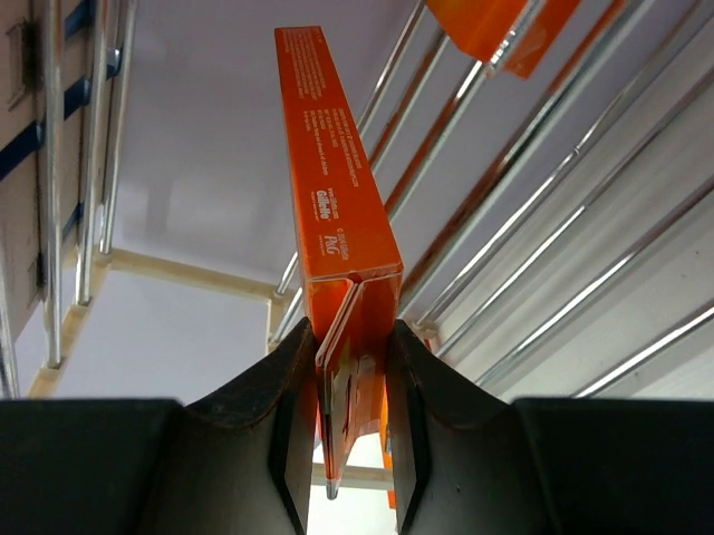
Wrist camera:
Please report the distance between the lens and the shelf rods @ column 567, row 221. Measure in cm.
34.6 centimetres.
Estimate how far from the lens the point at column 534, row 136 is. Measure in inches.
It's about 5.6 inches away.
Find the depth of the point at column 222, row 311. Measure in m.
Depth: 0.491 metres.
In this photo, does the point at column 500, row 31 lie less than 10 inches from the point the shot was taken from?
yes
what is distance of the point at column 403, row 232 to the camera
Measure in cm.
Somewhere near 42.6 centimetres.
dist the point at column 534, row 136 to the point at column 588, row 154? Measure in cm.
That's roughly 24.2 centimetres.
